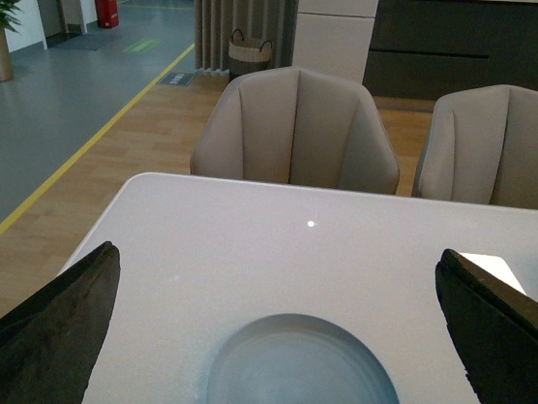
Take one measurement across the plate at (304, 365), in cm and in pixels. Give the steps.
Real size: about 18.3 cm
Opposite edges: (215, 358), (376, 358)
Size in pixels = 376 - 215 = 161 px
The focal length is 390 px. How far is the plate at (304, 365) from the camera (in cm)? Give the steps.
Distance from the camera = focal length * real size / size in pixels = 390 * 18.3 / 161 = 44.3 cm
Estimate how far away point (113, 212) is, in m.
0.71
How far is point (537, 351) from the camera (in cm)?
6.9
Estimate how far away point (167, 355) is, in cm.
45.9
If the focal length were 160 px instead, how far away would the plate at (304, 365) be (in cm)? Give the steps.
Distance from the camera = focal length * real size / size in pixels = 160 * 18.3 / 161 = 18.2 cm
